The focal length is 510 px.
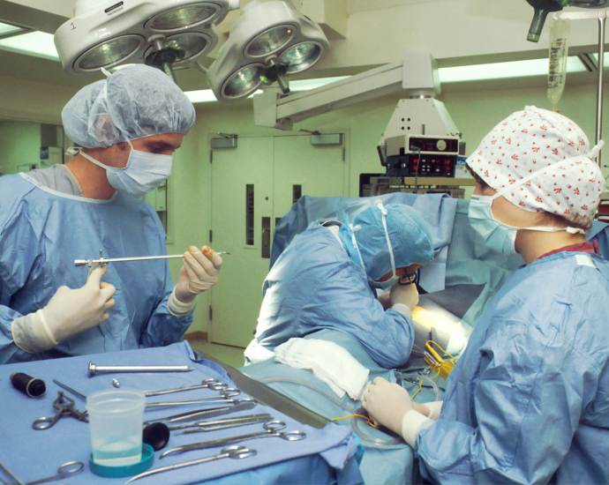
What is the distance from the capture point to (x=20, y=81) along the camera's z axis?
3768 millimetres

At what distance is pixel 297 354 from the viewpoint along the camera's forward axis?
154cm

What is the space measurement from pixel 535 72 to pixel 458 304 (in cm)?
208

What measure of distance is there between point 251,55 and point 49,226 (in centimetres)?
96

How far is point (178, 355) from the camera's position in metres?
1.04

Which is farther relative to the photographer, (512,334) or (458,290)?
(458,290)

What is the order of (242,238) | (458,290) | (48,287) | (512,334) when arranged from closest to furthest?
(512,334), (48,287), (458,290), (242,238)

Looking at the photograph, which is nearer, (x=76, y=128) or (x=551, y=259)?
(x=551, y=259)

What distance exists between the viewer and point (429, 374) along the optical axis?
181 centimetres

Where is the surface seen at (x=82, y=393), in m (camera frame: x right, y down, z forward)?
(-0.37, 0.25, 0.84)

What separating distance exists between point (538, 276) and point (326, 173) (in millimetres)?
3470

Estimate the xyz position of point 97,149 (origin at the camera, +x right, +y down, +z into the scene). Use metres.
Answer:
(-0.59, -0.27, 1.45)

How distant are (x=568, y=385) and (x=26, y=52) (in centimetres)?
325

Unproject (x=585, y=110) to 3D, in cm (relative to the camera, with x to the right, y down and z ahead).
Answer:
(203, -95, 367)

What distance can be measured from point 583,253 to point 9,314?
133 cm

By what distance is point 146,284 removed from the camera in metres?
1.55

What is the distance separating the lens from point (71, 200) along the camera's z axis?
141cm

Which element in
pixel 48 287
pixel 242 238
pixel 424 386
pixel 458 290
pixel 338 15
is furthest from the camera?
pixel 242 238

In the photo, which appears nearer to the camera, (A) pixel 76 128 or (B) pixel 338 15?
(A) pixel 76 128

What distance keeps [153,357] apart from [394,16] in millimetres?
2903

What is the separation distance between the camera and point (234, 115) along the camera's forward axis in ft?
16.1

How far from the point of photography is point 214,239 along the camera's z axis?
16.7 ft

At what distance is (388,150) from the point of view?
2586 mm
